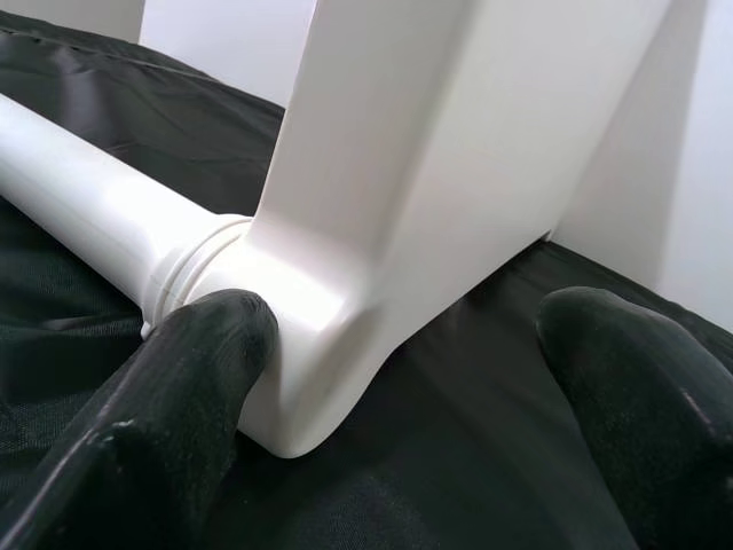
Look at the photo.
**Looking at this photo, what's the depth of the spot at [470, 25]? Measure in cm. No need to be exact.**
9 centimeters

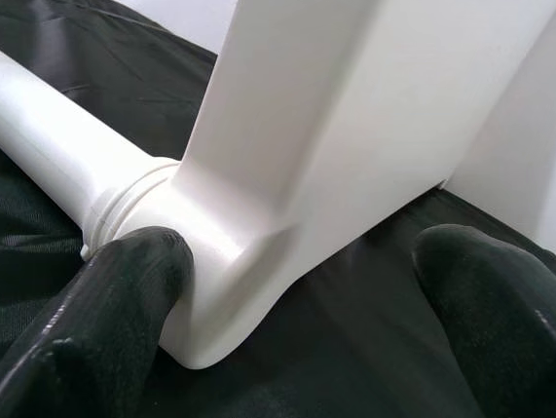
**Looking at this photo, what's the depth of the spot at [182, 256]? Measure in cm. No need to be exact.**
9 centimeters

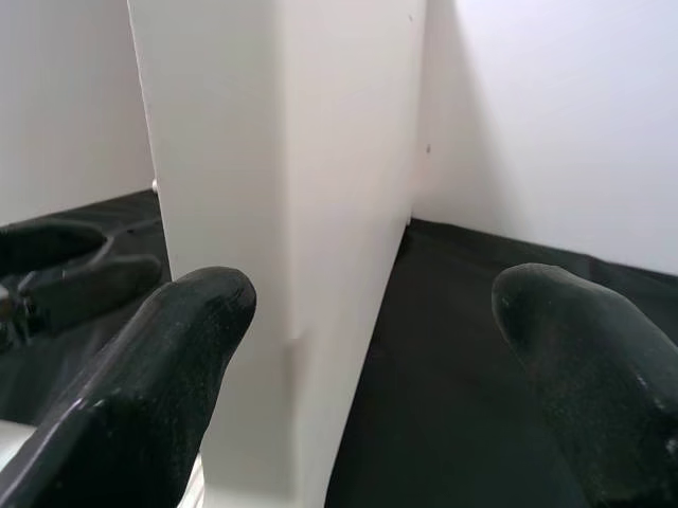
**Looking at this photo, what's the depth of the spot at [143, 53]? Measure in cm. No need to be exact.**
10 centimeters

